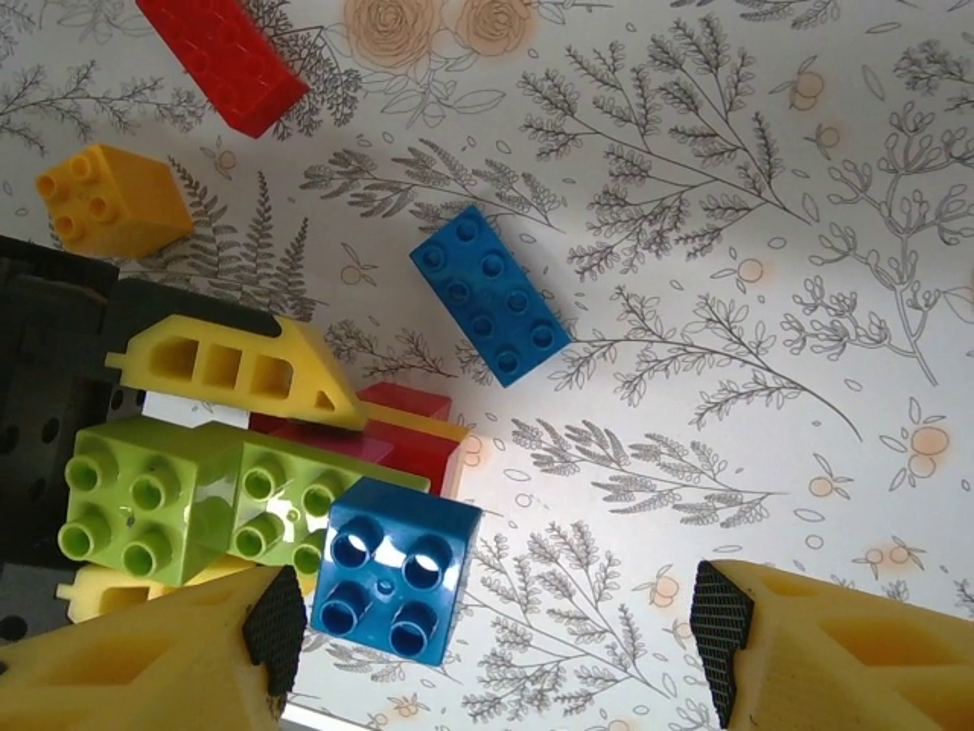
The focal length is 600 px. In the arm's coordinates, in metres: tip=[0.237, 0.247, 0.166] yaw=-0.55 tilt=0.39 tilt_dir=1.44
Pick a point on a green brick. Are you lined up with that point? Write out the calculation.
Green brick: pixel (145, 500)
Going straight down, the gripper lands at: (556, 420)
Offset right in the image ≈ -0.083 m
Offset up in the image ≈ 0.004 m
Image right, in the arm's axes = (cos(yaw), sin(yaw)) = (cos(-0.55), sin(-0.55)) = (0.853, -0.523)
Image up, in the arm's axes = (-sin(yaw), cos(yaw)) = (0.523, 0.853)
Move = offset right × image right + offset up × image up = -0.083 × (0.853, -0.523) + 0.004 × (0.523, 0.853) = (-0.069, 0.047) m
New position = tip + move = (0.237, 0.247) + (-0.069, 0.047) = (0.168, 0.294) m
Length of the move = √((-0.069)² + 0.047²) = 0.083 m
Lined up (within 0.02 m)? 0.083 ≥ 0.02, so no
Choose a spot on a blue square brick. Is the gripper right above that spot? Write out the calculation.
Blue square brick: pixel (393, 571)
Going straight down, the gripper lands at: (556, 420)
Offset right in the image ≈ -0.027 m
Offset up in the image ≈ -0.011 m
Image right, in the arm's axes = (cos(yaw), sin(yaw)) = (cos(-0.55), sin(-0.55)) = (0.853, -0.523)
Image up, in the arm's axes = (-sin(yaw), cos(yaw)) = (0.523, 0.853)
Move = offset right × image right + offset up × image up = -0.027 × (0.853, -0.523) + (-0.011) × (0.523, 0.853) = (-0.029, 0.005) m
New position = tip + move = (0.237, 0.247) + (-0.029, 0.005) = (0.208, 0.252) m
Length of the move = √((-0.029)² + 0.005²) = 0.029 m
Lined up (within 0.02 m)? 0.029 ≥ 0.02, so no
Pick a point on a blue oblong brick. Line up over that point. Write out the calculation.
Blue oblong brick: pixel (490, 294)
Going straight down, the gripper lands at: (556, 420)
Offset right in the image ≈ -0.023 m
Offset up in the image ≈ 0.051 m
Image right, in the arm's axes = (cos(yaw), sin(yaw)) = (cos(-0.55), sin(-0.55)) = (0.853, -0.523)
Image up, in the arm's axes = (-sin(yaw), cos(yaw)) = (0.523, 0.853)
Move = offset right × image right + offset up × image up = -0.023 × (0.853, -0.523) + 0.051 × (0.523, 0.853) = (0.007, 0.056) m
New position = tip + move = (0.237, 0.247) + (0.007, 0.056) = (0.244, 0.303) m
Length of the move = √(0.007² + 0.056²) = 0.056 m
Lined up before moving (within 0.02 m)? 0.056 ≥ 0.02, so no
